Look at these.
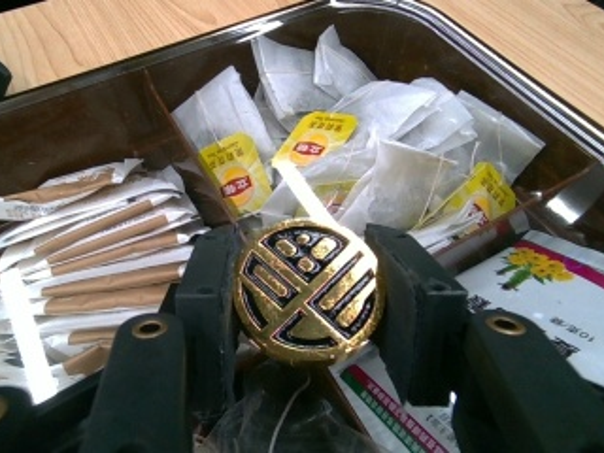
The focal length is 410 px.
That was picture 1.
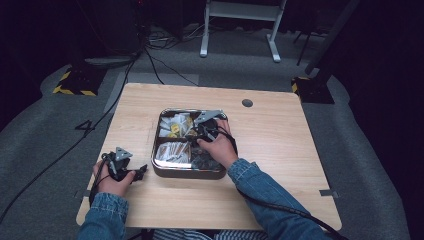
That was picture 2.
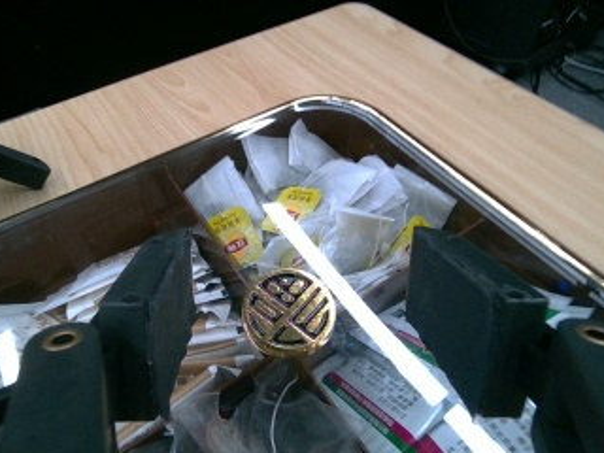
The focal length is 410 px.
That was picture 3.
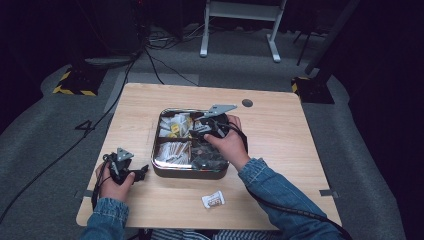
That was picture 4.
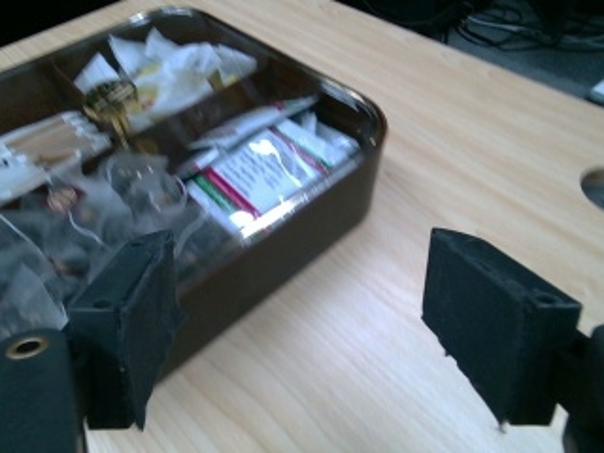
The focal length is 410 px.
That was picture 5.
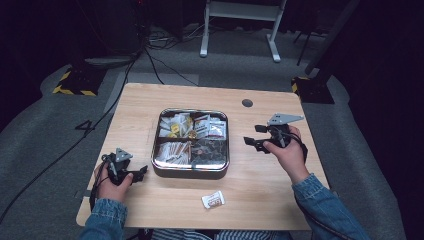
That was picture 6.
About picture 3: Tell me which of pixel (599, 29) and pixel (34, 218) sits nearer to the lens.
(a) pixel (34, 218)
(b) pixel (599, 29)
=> a
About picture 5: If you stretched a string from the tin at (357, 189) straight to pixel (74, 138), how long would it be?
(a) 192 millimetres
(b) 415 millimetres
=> a
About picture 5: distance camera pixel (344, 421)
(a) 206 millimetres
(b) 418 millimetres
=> a
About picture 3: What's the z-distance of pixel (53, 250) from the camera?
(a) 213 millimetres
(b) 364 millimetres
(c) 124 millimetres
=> a
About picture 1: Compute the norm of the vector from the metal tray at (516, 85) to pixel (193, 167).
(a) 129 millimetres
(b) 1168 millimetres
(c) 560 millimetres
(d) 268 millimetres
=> a
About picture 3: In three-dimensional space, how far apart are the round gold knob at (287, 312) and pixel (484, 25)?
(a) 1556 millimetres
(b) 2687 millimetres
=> a
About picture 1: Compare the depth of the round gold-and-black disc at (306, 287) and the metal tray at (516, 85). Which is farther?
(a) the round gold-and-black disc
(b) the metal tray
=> b
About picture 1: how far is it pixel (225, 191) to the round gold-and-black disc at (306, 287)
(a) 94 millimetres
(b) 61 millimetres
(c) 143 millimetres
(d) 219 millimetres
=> a
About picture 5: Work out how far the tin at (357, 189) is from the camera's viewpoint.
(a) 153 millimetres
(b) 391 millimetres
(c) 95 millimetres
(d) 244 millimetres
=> d
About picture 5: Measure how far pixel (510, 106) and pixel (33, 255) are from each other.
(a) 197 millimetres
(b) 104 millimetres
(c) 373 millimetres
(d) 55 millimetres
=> c
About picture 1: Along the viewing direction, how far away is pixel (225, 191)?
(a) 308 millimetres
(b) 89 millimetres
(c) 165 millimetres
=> c
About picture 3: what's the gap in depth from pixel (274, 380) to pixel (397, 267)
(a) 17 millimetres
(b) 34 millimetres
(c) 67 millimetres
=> b
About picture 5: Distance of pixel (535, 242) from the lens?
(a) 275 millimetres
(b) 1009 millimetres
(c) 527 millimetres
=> a
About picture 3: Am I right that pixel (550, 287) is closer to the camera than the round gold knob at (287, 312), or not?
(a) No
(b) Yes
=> a
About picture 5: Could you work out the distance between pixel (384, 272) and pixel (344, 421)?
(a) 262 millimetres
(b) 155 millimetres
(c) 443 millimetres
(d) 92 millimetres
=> d
